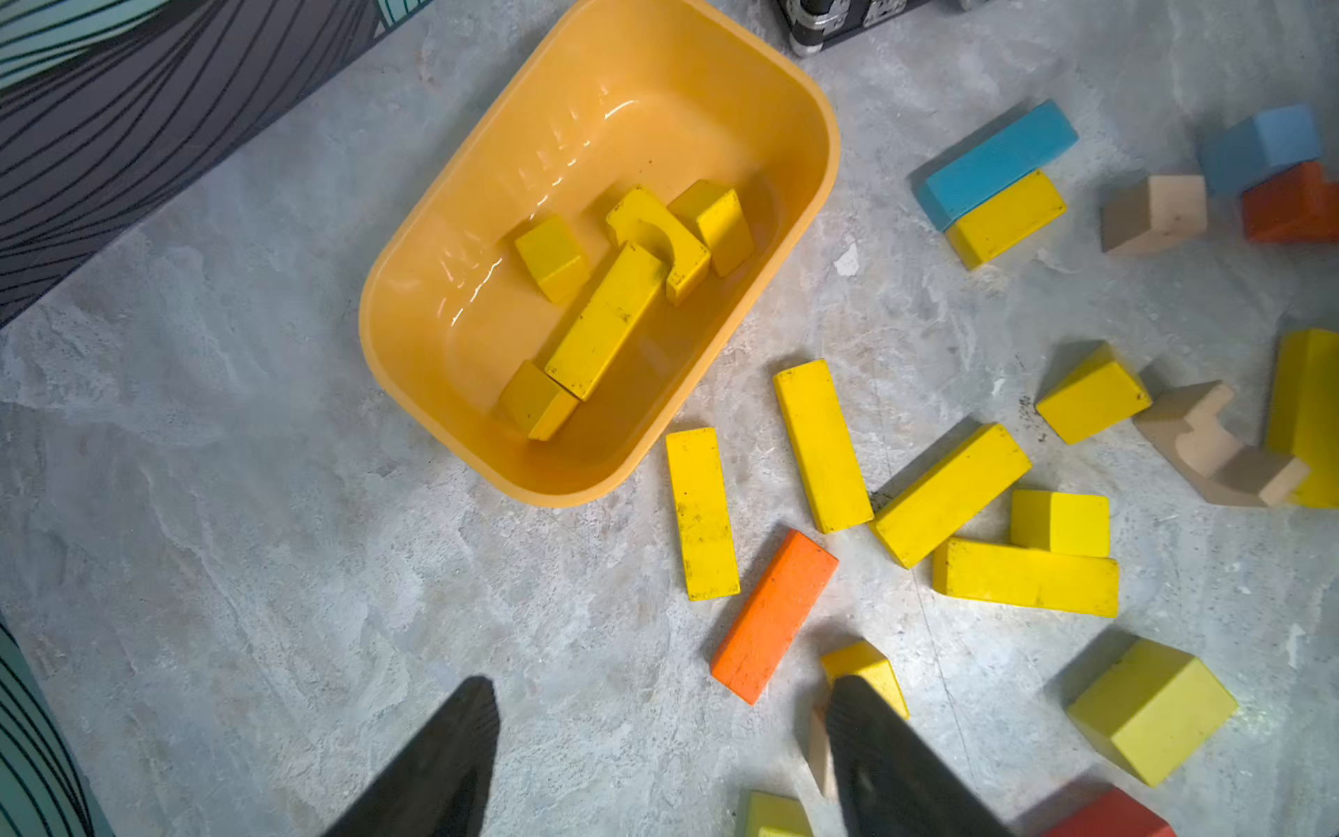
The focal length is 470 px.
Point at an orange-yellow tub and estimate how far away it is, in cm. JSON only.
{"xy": [653, 97], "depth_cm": 30.0}
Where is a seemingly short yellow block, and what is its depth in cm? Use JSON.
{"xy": [946, 498], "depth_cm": 26.2}
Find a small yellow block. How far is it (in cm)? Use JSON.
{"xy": [1155, 707], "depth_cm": 23.2}
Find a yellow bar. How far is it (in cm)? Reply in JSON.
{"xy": [694, 455], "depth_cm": 26.9}
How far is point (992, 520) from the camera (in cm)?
27.3
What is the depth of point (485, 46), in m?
0.315
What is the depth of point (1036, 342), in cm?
28.1
